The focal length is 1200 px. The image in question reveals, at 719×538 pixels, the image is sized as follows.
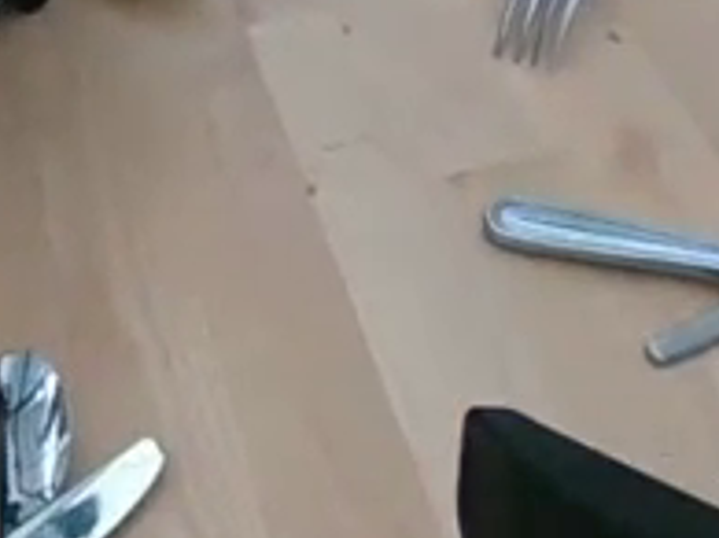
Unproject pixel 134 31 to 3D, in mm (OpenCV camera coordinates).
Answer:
(-92, -97, 475)

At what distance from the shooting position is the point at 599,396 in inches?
14.92

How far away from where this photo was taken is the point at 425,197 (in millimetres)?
425

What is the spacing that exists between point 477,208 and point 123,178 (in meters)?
0.125

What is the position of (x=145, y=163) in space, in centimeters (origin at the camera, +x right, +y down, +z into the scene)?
(-7.9, -3.9, 43.0)

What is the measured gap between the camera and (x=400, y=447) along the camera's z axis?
0.364 meters

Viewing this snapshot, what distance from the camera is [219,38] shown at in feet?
1.557

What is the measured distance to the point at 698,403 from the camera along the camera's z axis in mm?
379

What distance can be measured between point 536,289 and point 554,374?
3.2 cm

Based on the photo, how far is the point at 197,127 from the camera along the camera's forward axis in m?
0.443

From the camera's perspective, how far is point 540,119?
452 mm

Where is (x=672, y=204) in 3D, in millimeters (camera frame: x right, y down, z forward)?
(102, -22, 429)

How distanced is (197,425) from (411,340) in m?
0.073

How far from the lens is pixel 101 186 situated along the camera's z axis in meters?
0.423

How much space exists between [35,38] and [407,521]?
25.2cm

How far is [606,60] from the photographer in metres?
0.471
